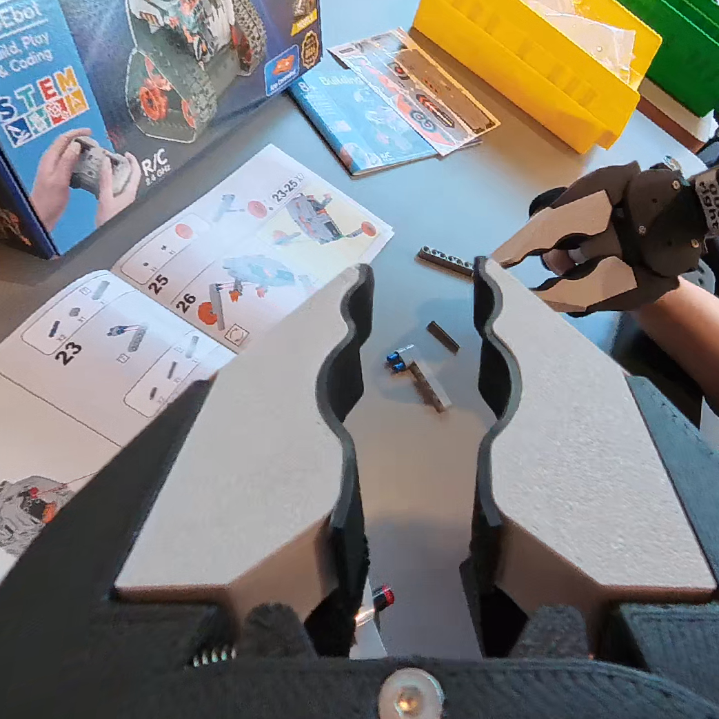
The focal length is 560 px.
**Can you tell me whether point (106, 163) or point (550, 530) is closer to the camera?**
point (550, 530)

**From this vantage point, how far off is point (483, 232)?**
approx. 516 mm

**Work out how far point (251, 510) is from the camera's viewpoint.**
approx. 77 mm

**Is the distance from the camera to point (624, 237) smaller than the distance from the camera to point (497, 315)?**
no

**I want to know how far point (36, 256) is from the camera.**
approx. 358 mm

